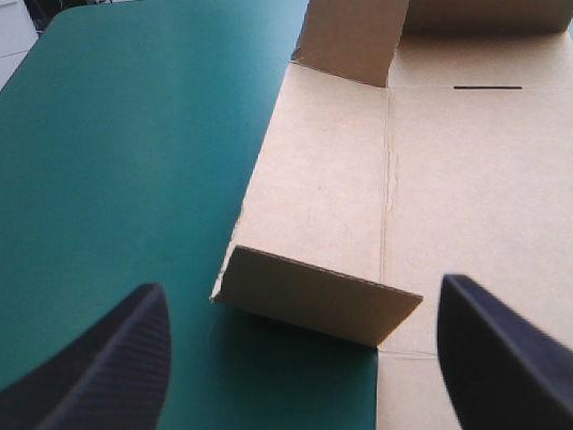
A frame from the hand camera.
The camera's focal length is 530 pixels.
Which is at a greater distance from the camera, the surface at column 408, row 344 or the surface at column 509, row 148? the surface at column 509, row 148
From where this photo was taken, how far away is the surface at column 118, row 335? 9.4 centimetres
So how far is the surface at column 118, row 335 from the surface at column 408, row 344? 23.2 centimetres
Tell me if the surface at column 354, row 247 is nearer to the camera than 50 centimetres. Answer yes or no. yes
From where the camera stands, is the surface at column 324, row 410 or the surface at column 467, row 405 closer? the surface at column 467, row 405
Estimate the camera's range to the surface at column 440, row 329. 11.7 centimetres
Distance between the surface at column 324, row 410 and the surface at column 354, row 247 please 10.8 centimetres
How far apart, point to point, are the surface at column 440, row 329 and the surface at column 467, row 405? 1.7 centimetres
